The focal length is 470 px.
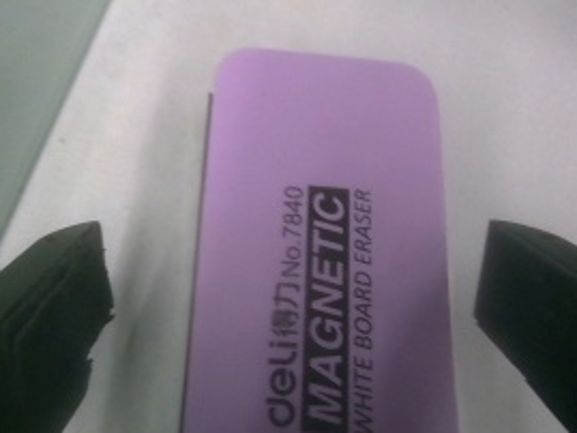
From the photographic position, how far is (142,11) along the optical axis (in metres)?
0.133

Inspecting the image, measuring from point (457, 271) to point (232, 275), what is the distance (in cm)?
7.0

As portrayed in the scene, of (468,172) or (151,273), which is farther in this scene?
(468,172)

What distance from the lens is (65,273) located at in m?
0.072

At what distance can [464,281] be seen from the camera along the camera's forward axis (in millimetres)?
129

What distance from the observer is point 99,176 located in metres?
0.117

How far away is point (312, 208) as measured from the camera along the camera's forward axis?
0.312 ft

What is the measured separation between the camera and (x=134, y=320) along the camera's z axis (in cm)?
10.9

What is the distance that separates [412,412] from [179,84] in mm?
99

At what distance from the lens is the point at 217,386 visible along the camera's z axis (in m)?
0.082

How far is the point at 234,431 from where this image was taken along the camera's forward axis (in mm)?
81

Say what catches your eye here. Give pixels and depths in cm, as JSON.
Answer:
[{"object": "purple whiteboard eraser", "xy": [322, 271], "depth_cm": 9.2}]

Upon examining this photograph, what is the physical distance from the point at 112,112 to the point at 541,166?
0.125 metres

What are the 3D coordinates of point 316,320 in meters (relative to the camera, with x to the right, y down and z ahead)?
(0.005, 0.020, 0.089)

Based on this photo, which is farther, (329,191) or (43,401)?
(329,191)

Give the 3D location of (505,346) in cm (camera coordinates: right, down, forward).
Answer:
(3.9, 2.3, 8.7)

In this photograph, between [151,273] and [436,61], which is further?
[436,61]

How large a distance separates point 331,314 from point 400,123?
0.045m
